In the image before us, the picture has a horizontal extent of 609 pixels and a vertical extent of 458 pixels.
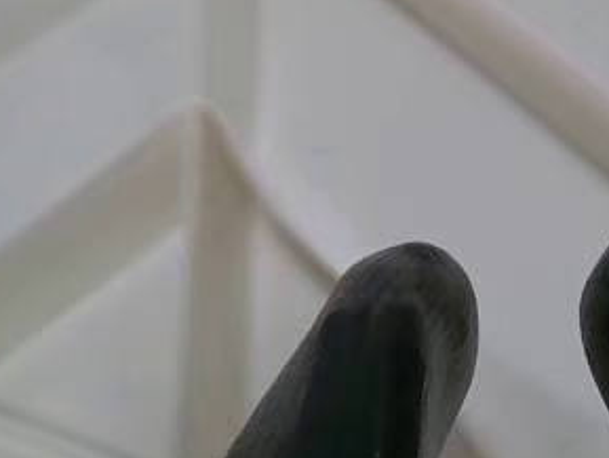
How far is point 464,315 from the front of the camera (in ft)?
0.291

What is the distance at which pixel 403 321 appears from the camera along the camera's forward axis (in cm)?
7.5

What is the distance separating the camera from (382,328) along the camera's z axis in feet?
0.240

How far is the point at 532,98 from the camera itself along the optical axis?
0.163m

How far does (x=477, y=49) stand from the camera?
173 millimetres

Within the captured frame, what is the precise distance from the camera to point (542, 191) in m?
0.152

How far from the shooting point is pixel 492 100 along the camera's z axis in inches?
6.54

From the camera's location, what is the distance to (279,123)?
0.183m

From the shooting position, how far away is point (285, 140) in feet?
0.590
